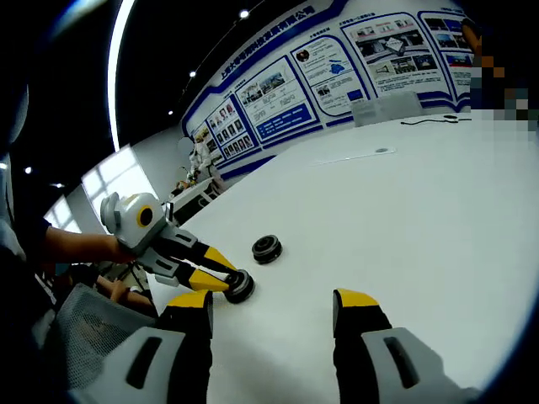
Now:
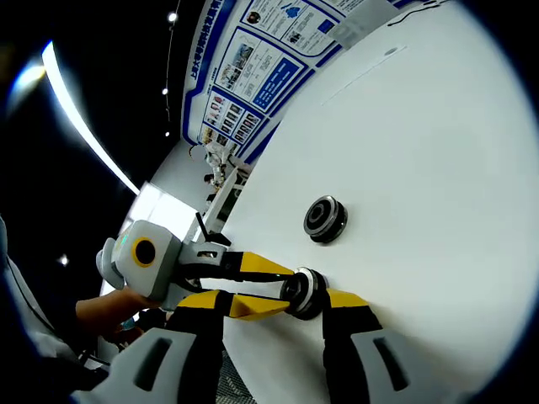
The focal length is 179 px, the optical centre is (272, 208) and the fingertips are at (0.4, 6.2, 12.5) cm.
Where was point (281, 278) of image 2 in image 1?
[227, 270]
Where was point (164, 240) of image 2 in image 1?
[159, 214]
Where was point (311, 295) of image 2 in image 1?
[242, 286]
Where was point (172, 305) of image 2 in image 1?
[145, 261]
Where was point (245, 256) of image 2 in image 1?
[210, 249]
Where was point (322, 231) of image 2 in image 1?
[262, 254]
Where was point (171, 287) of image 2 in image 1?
[149, 249]
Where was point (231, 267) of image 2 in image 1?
[197, 252]
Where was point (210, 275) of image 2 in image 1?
[180, 252]
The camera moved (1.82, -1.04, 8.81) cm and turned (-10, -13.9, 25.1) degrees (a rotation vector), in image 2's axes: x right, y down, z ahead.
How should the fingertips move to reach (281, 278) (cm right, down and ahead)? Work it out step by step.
Same point in image 1: (227, 270)
Lens distortion: too large to triangulate
Estimated depth ≈ 14.4 cm
Right of the camera ≈ 0.7 cm
Down from the camera ≈ 6.0 cm
From the fingertips = (right, down, depth) - fingertips = (0.7, 6.0, 14.4) - (0.4, 6.2, 12.5) = (0.3, -0.2, 1.9) cm
Between the fingers? no
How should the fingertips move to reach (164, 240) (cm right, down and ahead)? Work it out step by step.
Same point in image 1: (159, 214)
Lens distortion: significant, but it mostly cancels in the depth
Corrected for the turn = (159, 214) rotated by (10, 13.9, -25.1) degrees = (217, 218)
Shift in x = 217 - 164 = 53 px
Pixels from centre = 217 - 272 = -55 px
Depth = (focal length × move right - pixels from centre × move ahead) / shift = (179 × 1.82 - (-55) × 8.81) / 53 = (325.78 - (-484.55)) / 53 = 810.33 / 53 = 15.3 cm
Right of the camera ≈ -10.8 cm
Down from the camera ≈ 3.2 cm
From the fingertips = (right, down, depth) - fingertips = (-10.8, 3.2, 15.3) - (0.4, 6.2, 12.5) = (-11.2, -3.0, 2.8) cm
Between the fingers? no
